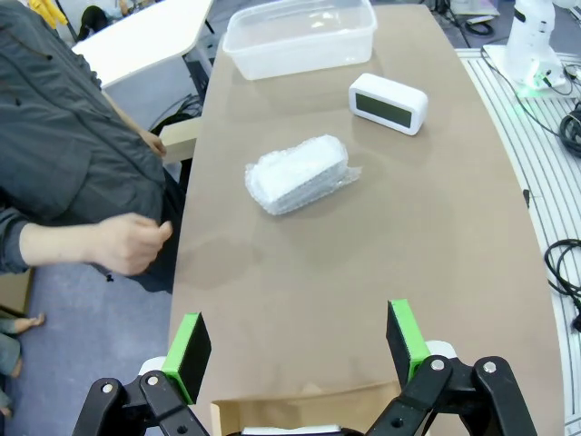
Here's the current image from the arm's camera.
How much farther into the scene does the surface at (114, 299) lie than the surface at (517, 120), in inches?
39.2 inches
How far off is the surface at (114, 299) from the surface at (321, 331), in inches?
64.6 inches
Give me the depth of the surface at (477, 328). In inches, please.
15.5 inches
